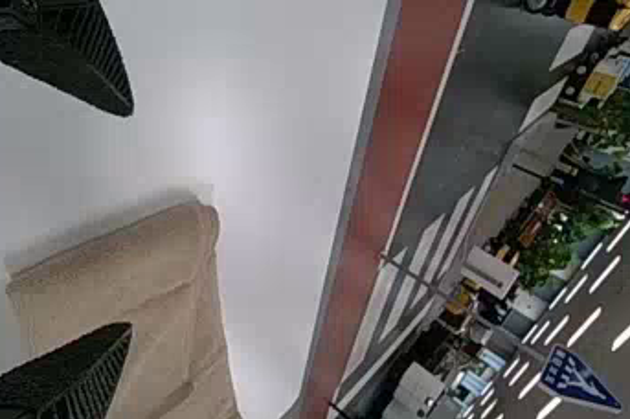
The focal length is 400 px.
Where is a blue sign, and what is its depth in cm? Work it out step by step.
Pixel: (572, 383)
Opposite edges: (546, 365), (620, 402)
Apparent span = √((620 - 546)² + (402 - 365)²) = 83 px
Physical span ≈ 55.9 cm
Depth = focal length × physical span / apparent span = 400 × 55.9 / 83 = 269.4 cm
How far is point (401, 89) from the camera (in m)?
2.402
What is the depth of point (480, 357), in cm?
832.7
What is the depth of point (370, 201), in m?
2.893
